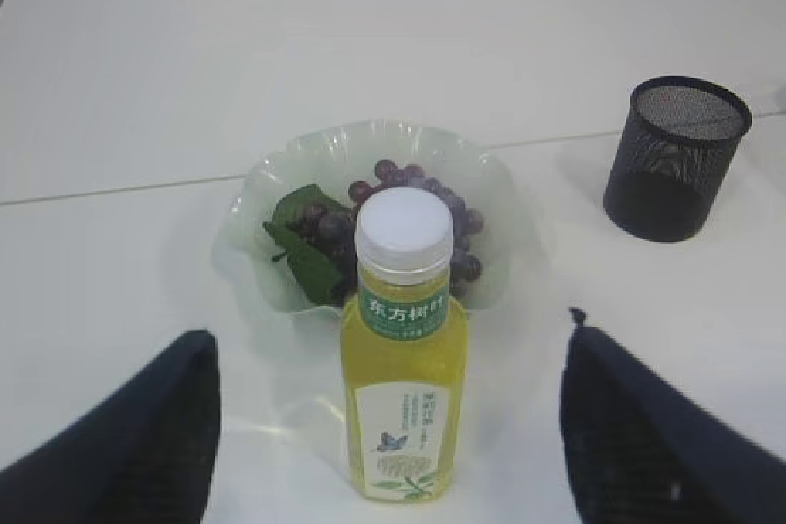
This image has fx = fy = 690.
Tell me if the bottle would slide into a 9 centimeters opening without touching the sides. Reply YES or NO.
YES
